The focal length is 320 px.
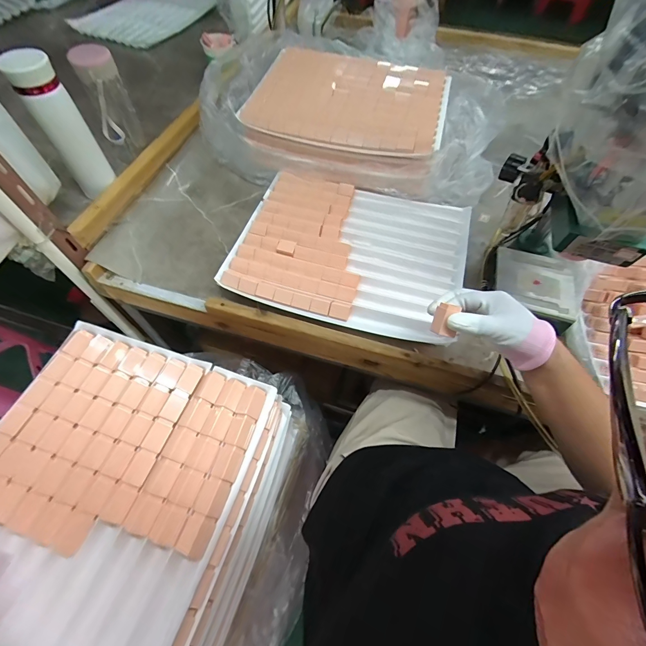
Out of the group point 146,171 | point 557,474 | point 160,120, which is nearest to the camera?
point 557,474

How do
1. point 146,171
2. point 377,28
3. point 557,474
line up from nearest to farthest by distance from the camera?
point 557,474
point 146,171
point 377,28

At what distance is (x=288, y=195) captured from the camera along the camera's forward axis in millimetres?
609

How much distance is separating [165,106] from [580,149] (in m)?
0.804

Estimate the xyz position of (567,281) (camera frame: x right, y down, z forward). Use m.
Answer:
(0.398, -0.067, 0.527)

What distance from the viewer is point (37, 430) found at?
0.388 metres

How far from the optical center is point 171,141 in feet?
2.196

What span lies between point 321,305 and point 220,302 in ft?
0.533

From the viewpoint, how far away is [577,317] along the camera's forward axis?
50.1 cm

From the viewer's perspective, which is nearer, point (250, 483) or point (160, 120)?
point (250, 483)

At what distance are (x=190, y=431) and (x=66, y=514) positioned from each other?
143 mm

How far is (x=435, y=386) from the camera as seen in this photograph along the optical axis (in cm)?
52.1

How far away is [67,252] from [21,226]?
0.243 ft

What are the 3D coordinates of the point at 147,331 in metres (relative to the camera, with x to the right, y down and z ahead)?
(-0.399, 0.019, 0.736)

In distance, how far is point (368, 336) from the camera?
0.499m

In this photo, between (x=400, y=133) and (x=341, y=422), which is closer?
(x=400, y=133)

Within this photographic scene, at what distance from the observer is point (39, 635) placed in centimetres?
30.5

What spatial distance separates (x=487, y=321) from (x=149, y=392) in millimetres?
414

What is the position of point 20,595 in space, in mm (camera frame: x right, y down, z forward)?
(-301, 271, 322)

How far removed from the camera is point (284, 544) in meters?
0.558

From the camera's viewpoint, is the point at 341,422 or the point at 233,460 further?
the point at 341,422

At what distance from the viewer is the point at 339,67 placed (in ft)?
2.191

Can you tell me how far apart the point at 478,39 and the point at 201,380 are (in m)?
1.156
